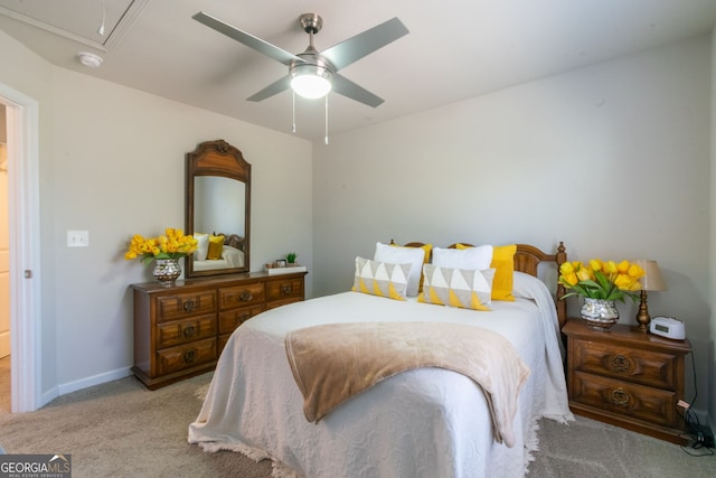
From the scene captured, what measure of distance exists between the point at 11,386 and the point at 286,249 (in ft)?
8.40

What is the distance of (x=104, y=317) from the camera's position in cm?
267

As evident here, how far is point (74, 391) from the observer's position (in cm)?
250

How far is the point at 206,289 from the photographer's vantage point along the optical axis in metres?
2.86

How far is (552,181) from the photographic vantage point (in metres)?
2.56

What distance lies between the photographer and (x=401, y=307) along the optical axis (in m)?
2.20

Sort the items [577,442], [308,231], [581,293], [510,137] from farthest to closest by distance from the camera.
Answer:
1. [308,231]
2. [510,137]
3. [581,293]
4. [577,442]

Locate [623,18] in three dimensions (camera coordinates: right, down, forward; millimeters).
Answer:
(1552, -1288, 1863)

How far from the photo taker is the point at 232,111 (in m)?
3.30

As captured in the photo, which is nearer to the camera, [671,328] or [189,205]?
[671,328]

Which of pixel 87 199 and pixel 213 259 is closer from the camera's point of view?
pixel 87 199

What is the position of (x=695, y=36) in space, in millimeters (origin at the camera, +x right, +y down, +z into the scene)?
(2173, -1305, 2055)

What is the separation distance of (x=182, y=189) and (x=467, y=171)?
9.02 feet

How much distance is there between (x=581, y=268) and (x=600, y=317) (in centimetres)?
34

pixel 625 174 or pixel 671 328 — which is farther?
pixel 625 174

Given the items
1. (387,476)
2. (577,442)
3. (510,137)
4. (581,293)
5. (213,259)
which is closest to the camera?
(387,476)

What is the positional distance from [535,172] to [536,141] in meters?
0.26

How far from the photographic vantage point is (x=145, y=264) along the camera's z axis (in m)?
2.89

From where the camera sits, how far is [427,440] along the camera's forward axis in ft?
3.67

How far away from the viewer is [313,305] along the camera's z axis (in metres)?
2.18

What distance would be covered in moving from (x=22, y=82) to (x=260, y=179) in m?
2.01

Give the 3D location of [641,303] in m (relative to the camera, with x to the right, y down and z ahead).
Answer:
(1.87, 0.43, 2.10)

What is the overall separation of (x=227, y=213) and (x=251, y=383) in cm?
215
